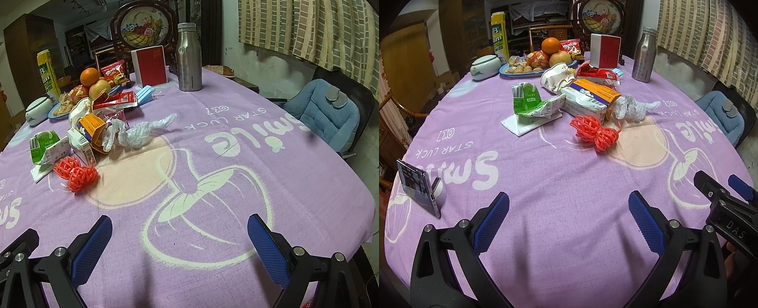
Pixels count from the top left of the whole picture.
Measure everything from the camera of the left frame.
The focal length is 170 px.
<question>Depth to the point at x=90, y=50, please. I need it in centimeters. No need to be exact. Answer in a sentence.</question>
<answer>Measured from the camera, the point at x=90, y=50 is 336 cm away.</answer>
<question>How far from the camera would you say the point at x=221, y=256 is in centimeters? No need to be exact. Answer in a sentence.</question>
<answer>The point at x=221, y=256 appears at a camera distance of 14 cm.</answer>
<question>How far into the scene is the point at x=244, y=273, counting from the camera in centimeters? No need to be exact. Answer in a sentence.</question>
<answer>The point at x=244, y=273 is at a depth of 12 cm.</answer>
<question>Estimate the camera's range to the point at x=173, y=28. I need it in centimeters. No need to be exact. Answer in a sentence.</question>
<answer>Judging by eye, the point at x=173, y=28 is 54 cm from the camera.</answer>
<question>Pick the farther one: the point at x=117, y=167 or the point at x=204, y=301. Answer in a sentence.</question>
<answer>Of the point at x=117, y=167 and the point at x=204, y=301, the more distant from the viewpoint is the point at x=117, y=167.</answer>
<question>Where along the depth axis is the point at x=114, y=134, counting from the camera in centimeters? No need to be exact. Answer in a sentence.</question>
<answer>The point at x=114, y=134 appears at a camera distance of 25 cm.</answer>
<question>Estimate how far the point at x=173, y=28 lies from the point at x=114, y=134 in the physical scene. I need it in centimeters. No need to be exact. Answer in a sentence.</question>
<answer>The direct distance between the point at x=114, y=134 and the point at x=173, y=28 works out to 57 cm.</answer>
